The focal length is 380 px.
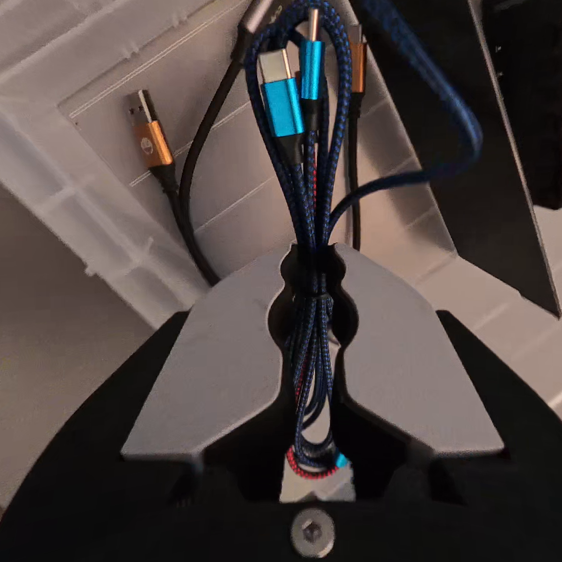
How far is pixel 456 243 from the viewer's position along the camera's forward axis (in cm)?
22.4

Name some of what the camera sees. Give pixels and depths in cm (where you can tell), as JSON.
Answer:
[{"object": "black hub", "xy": [550, 74], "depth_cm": 15.4}, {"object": "black divider", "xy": [428, 40]}, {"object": "orange USB plug", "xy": [152, 137], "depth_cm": 16.3}]

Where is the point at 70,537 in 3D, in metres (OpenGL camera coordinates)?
(-0.029, -0.036, -0.058)

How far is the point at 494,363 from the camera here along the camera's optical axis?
7.7cm

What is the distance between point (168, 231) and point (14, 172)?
70mm

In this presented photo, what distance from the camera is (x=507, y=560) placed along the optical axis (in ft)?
0.150

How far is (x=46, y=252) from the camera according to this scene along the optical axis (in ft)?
0.612

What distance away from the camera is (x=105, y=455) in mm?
68

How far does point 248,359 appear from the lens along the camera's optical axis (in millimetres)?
84

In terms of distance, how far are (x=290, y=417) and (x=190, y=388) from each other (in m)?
0.021

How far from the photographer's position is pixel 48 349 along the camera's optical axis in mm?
204

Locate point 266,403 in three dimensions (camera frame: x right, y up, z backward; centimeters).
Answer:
(-0.2, -2.3, -7.3)

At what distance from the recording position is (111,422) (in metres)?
0.073

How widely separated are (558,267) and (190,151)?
0.198 metres
